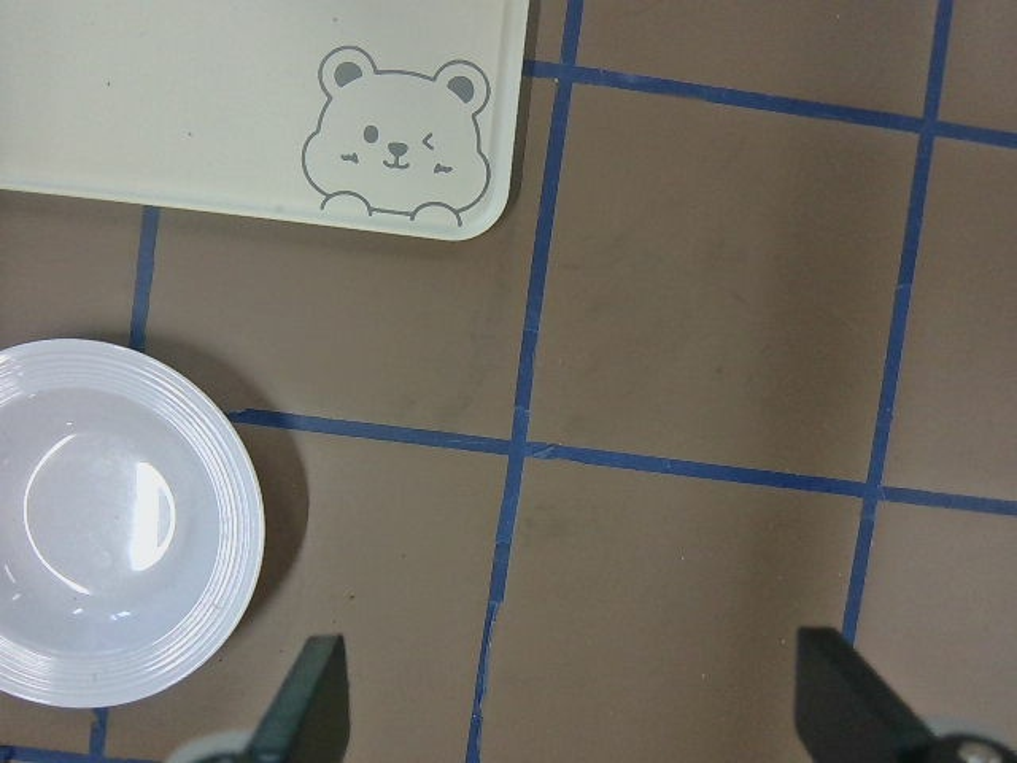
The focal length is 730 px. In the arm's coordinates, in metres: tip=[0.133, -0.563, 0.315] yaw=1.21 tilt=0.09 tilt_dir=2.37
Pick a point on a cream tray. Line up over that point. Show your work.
Cream tray: pixel (240, 96)
Where the gripper would land: (514, 466)
Error right in the picture ≈ -0.168 m
Error up in the picture ≈ 0.235 m
Picture right, in the arm's axes = (cos(yaw), sin(yaw)) = (cos(1.21), sin(1.21)) = (0.353, 0.936)
Picture up, in the arm's axes = (-sin(yaw), cos(yaw)) = (-0.936, 0.353)
Move = error right · picture right + error up · picture up = -0.168 · (0.353, 0.936) + 0.235 · (-0.936, 0.353) = (-0.279, -0.074) m
Target = tip + move = (0.133, -0.563) + (-0.279, -0.074) = (-0.146, -0.637) m
Length of the move = √((-0.279)² + (-0.074)²) = 0.289 m
Already lined up (within 0.02 m)? 0.289 ≥ 0.02, so no
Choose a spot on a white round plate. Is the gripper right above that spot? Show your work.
White round plate: pixel (112, 526)
Where the gripper would land: (514, 466)
Error right in the picture ≈ -0.258 m
Error up in the picture ≈ -0.034 m
Picture right, in the arm's axes = (cos(yaw), sin(yaw)) = (cos(1.21), sin(1.21)) = (0.353, 0.936)
Picture up, in the arm's axes = (-sin(yaw), cos(yaw)) = (-0.936, 0.353)
Move = error right · picture right + error up · picture up = -0.258 · (0.353, 0.936) + (-0.034) · (-0.936, 0.353) = (-0.059, -0.253) m
Target = tip + move = (0.133, -0.563) + (-0.059, -0.253) = (0.074, -0.816) m
Length of the move = √((-0.059)² + (-0.253)²) = 0.260 m
Lined up (within 0.02 m)? 0.260 ≥ 0.02, so no
